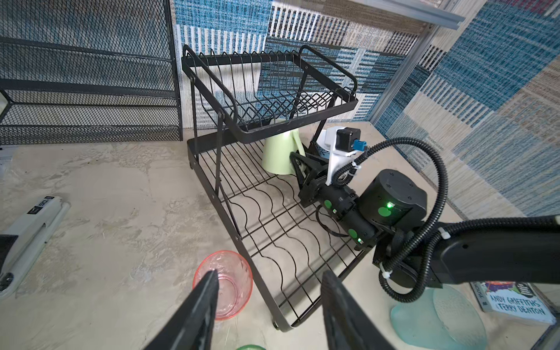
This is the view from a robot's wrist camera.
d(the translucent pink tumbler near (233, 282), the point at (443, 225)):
13.2 in.
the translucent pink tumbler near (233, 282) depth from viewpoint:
14.2 in.
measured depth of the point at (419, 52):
27.3 in.
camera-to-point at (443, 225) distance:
9.7 in.
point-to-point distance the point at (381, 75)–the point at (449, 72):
7.7 in.
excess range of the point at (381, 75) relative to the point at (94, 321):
17.9 in.
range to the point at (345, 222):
12.9 in.
